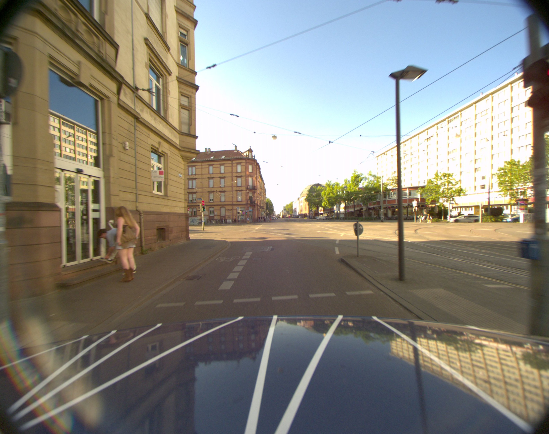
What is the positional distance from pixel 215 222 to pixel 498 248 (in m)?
40.7

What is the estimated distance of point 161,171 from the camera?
9.79 m

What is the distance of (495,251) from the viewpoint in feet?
34.4

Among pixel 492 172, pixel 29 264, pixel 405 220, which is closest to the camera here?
pixel 29 264

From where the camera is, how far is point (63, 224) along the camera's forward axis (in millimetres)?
4386

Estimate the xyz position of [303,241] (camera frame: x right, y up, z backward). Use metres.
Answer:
(2.07, -1.64, -14.15)

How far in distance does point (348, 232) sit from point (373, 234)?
310cm

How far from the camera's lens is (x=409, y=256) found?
861 centimetres

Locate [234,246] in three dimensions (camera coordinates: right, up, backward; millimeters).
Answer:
(-2384, -1555, -11153)

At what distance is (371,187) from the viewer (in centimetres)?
5012

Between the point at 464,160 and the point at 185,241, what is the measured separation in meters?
90.4

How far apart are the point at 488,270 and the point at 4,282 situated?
12.3 metres

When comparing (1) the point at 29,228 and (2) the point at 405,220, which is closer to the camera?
(1) the point at 29,228

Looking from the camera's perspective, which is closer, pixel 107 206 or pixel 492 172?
pixel 107 206

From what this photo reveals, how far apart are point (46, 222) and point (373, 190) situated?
182 ft

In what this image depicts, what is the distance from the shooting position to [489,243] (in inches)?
543

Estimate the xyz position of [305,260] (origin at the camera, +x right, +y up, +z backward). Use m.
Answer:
(1.21, -1.68, -7.91)

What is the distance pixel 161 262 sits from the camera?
695cm

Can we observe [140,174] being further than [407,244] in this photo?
No

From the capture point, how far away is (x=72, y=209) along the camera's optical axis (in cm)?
452

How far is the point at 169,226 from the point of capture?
388 inches

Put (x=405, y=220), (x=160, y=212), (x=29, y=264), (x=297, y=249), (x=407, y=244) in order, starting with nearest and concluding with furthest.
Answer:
(x=29, y=264), (x=160, y=212), (x=297, y=249), (x=407, y=244), (x=405, y=220)

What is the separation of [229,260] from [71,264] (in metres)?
4.26
